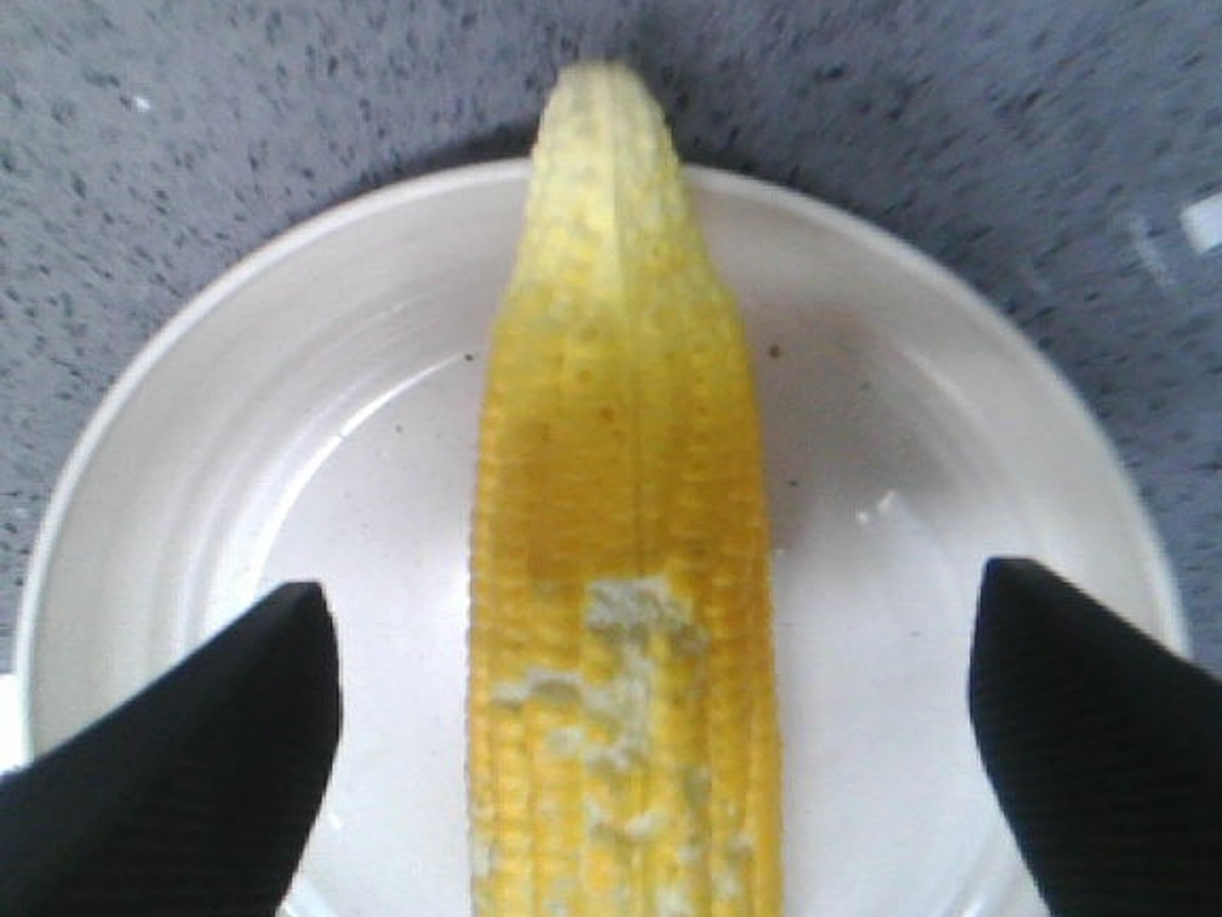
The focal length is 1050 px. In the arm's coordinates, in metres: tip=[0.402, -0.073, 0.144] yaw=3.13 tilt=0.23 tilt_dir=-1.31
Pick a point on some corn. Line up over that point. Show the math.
Corn: pixel (623, 689)
Spot straight below the gripper: (663, 562)
Error right in the image ≈ -0.006 m
Error up in the image ≈ -0.019 m
Image right, in the arm's axes = (cos(yaw), sin(yaw)) = (cos(3.13), sin(3.13)) = (-1.000, 0.012)
Image up, in the arm's axes = (-sin(yaw), cos(yaw)) = (-0.012, -1.000)
Move = error right · image right + error up · image up = -0.006 · (-1.000, 0.012) + (-0.019) · (-0.012, -1.000) = (0.006, 0.019) m
Target = tip + move = (0.402, -0.073) + (0.006, 0.019) = (0.408, -0.054) m
Distance to move = √(0.006² + 0.019²) = 0.01992 m
Already lined up (within 0.02 m)? 0.01992 < 0.02, so yes
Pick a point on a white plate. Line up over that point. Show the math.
White plate: pixel (284, 439)
Spot straight below the gripper: (663, 562)
Error right in the image ≈ -0.069 m
Error up in the image ≈ 0.006 m
Image right, in the arm's axes = (cos(yaw), sin(yaw)) = (cos(3.13), sin(3.13)) = (-1.000, 0.012)
Image up, in the arm's axes = (-sin(yaw), cos(yaw)) = (-0.012, -1.000)
Move = error right · image right + error up · image up = -0.069 · (-1.000, 0.012) + 0.006 · (-0.012, -1.000) = (0.069, -0.007) m
Target = tip + move = (0.402, -0.073) + (0.069, -0.007) = (0.471, -0.080) m
Distance to move = √(0.069² + (-0.007)²) = 0.069 m
Already lined up (within 0.02 m)? 0.069 ≥ 0.02, so no
